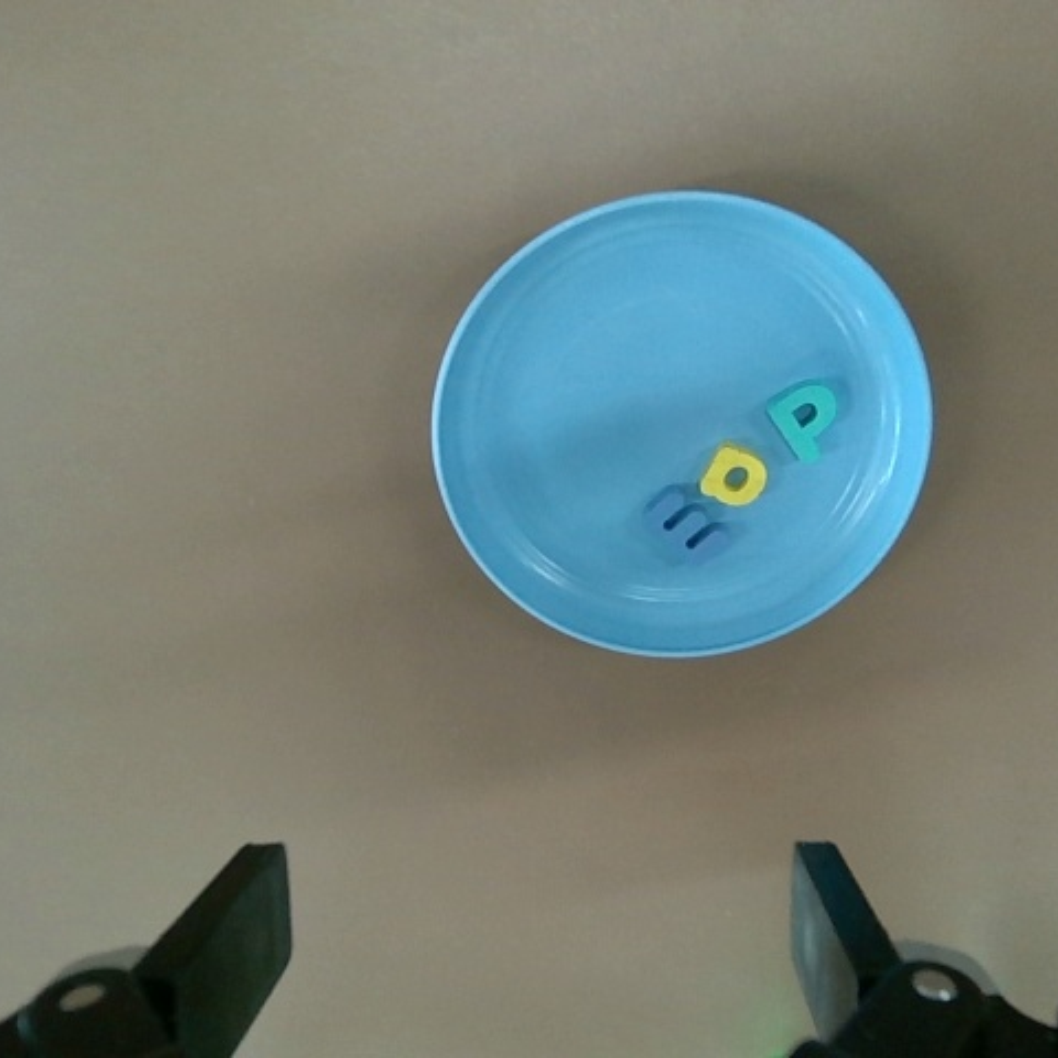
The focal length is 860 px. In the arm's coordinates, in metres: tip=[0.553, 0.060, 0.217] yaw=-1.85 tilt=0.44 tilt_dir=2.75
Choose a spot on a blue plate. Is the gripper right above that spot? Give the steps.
Blue plate: at (638, 340)
Going straight down, the gripper lands at: (595, 423)
Error right in the picture ~ 0.018 m
Error up in the picture ~ 0.034 m
Picture right, in the arm's axes = (cos(yaw), sin(yaw)) = (cos(-1.85), sin(-1.85)) = (-0.276, -0.961)
Picture up, in the arm's axes = (-sin(yaw), cos(yaw)) = (0.961, -0.276)
Move = error right * picture right + error up * picture up = 0.018 * (-0.276, -0.961) + 0.034 * (0.961, -0.276) = (0.028, -0.027) m
New position = tip + move = (0.553, 0.060) + (0.028, -0.027) = (0.581, 0.033) m
Length of the move = sqrt(0.028**2 + (-0.027)**2) = 0.039 m
Lined up (within 0.02 m)? 0.039 >= 0.02, so no
